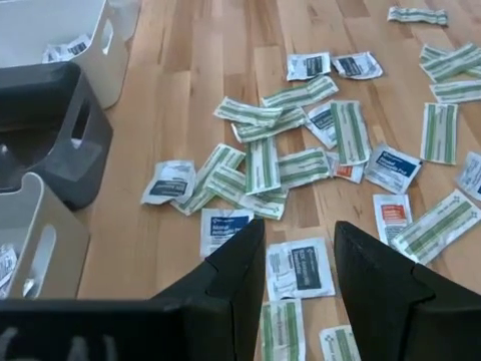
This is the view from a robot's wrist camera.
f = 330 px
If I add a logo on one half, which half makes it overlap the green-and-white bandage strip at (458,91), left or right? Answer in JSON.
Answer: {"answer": "right"}
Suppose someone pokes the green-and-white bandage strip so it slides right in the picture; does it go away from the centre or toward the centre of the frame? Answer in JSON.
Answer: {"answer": "away from the centre"}
